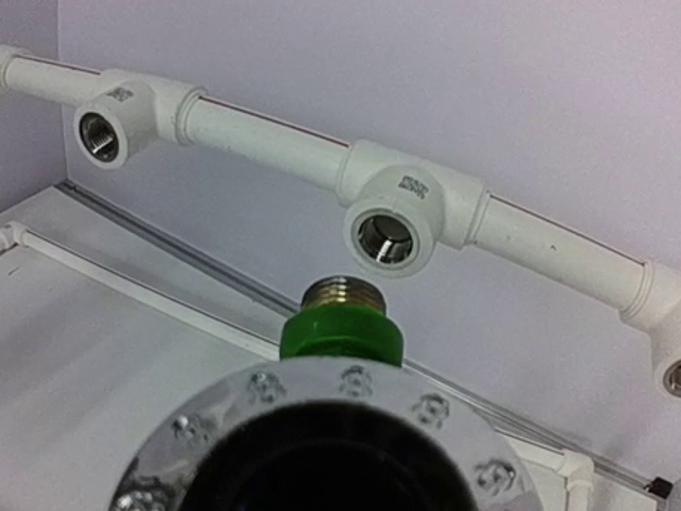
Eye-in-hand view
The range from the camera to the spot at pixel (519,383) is 62.7 cm.
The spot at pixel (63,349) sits 56.9 cm from the camera.
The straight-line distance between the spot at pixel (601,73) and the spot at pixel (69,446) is 65.4 cm.
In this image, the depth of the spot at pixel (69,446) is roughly 47.1 cm.
